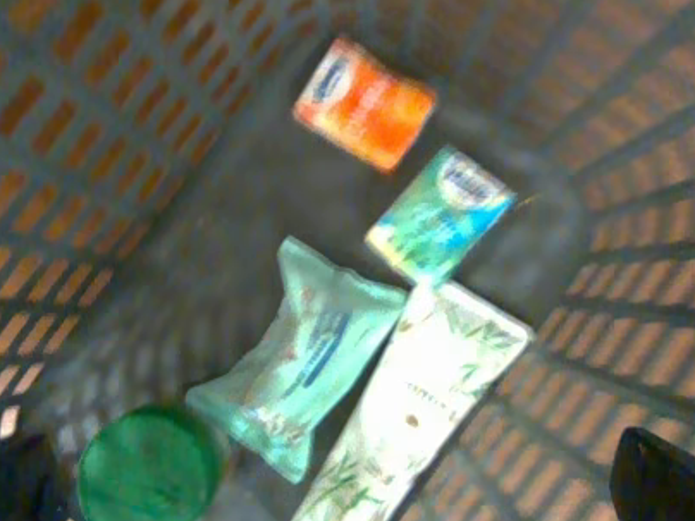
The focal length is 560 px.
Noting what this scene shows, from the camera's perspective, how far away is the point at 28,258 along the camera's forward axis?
0.270 m

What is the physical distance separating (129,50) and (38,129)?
0.171ft

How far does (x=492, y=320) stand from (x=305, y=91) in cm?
18.3

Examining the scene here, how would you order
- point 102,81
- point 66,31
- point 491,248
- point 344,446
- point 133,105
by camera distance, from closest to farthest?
point 66,31 < point 102,81 < point 133,105 < point 344,446 < point 491,248

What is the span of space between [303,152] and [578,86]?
167 millimetres

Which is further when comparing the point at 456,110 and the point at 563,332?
the point at 456,110

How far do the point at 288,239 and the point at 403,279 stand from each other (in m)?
0.078

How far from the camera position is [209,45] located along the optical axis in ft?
0.950

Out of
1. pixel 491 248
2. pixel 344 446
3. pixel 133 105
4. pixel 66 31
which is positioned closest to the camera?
pixel 66 31

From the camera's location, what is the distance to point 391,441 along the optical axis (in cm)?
32.1

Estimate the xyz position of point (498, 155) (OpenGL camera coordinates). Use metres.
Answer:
(0.097, 0.067, -0.360)

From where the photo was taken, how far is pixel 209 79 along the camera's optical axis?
311 millimetres

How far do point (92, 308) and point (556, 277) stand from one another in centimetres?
29.5

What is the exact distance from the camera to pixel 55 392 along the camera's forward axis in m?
0.357

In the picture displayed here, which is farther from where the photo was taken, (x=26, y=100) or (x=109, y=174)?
(x=109, y=174)

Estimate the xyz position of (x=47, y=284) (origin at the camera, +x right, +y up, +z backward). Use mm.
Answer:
(-162, -13, -297)

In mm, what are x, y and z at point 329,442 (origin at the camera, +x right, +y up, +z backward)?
(-11, -112, -340)

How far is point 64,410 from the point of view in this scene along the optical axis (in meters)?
0.357

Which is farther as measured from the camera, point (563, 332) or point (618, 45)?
point (563, 332)

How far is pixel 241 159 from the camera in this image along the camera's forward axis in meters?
0.364

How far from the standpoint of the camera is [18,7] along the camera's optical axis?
185 millimetres

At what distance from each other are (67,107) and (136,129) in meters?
0.051

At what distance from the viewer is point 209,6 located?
10.54 inches
